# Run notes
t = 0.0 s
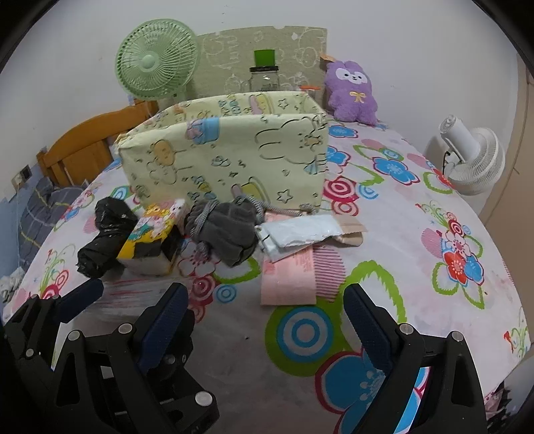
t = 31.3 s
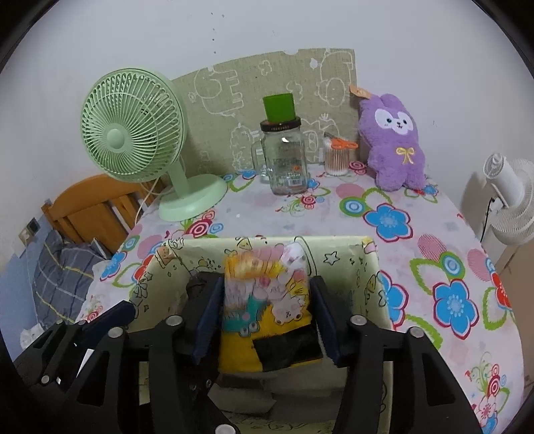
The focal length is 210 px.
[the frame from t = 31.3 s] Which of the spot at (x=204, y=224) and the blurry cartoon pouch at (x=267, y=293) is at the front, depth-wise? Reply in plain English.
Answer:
Comparing the spot at (x=204, y=224) and the blurry cartoon pouch at (x=267, y=293), the smaller distance from the camera belongs to the blurry cartoon pouch at (x=267, y=293).
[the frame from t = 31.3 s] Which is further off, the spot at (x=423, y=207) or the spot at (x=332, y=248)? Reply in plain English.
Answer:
Checking the spot at (x=423, y=207) against the spot at (x=332, y=248), the farther from the camera turns out to be the spot at (x=423, y=207).
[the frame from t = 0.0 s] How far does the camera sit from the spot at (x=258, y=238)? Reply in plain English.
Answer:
The range from the camera to the spot at (x=258, y=238) is 156 mm.
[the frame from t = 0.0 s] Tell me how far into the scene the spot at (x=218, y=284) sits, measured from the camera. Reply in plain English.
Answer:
The z-distance from the camera to the spot at (x=218, y=284) is 149 mm.
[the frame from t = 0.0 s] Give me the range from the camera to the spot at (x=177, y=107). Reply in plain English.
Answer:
The spot at (x=177, y=107) appears at a camera distance of 242 mm.
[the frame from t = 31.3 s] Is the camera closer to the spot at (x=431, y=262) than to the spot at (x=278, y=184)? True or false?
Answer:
True
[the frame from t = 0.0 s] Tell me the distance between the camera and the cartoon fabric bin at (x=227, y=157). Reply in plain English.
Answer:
The camera's distance to the cartoon fabric bin at (x=227, y=157) comes out to 159 mm.
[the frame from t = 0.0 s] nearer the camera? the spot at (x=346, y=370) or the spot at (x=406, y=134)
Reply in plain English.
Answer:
Of the two, the spot at (x=346, y=370) and the spot at (x=406, y=134), the one nearest the camera is the spot at (x=346, y=370).
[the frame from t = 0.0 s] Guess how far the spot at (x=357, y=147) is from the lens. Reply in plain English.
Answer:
In camera coordinates, the spot at (x=357, y=147) has a depth of 315 mm.
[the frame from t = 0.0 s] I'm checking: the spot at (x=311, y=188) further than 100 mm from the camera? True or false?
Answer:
True
